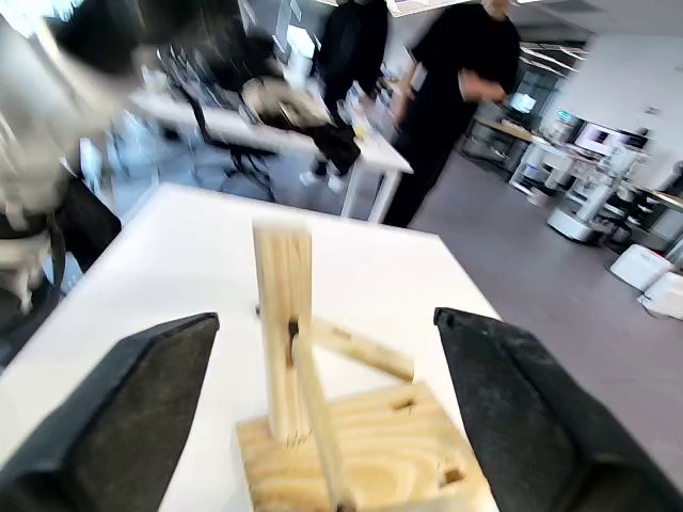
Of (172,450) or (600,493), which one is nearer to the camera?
(600,493)

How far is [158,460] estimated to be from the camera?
0.069 meters

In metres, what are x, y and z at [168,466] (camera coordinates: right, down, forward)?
(-0.038, 0.041, 0.073)

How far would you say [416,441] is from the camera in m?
0.351

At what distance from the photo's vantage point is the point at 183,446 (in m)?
0.081

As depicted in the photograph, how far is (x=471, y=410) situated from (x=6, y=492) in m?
0.088

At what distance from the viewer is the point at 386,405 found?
0.382 metres

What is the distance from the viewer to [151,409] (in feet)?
0.220

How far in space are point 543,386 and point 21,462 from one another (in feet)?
0.277

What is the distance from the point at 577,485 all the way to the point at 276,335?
0.187 metres

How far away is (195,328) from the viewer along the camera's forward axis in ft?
0.283

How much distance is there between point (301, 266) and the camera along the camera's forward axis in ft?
0.685

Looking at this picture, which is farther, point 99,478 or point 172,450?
point 172,450

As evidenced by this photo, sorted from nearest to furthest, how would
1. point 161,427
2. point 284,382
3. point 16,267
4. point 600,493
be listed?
1. point 600,493
2. point 161,427
3. point 284,382
4. point 16,267

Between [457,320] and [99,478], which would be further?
[457,320]

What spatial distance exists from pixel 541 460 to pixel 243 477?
296 mm

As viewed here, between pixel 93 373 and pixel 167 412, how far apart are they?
0.018 m

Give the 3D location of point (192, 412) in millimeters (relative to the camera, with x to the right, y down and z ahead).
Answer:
(-38, 34, 86)

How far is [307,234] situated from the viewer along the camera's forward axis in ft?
0.682

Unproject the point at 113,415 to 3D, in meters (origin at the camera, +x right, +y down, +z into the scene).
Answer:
(-0.038, 0.023, 0.056)

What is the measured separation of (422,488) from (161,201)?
70.8cm

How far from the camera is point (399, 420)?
0.368m

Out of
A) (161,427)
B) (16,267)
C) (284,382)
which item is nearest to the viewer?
(161,427)
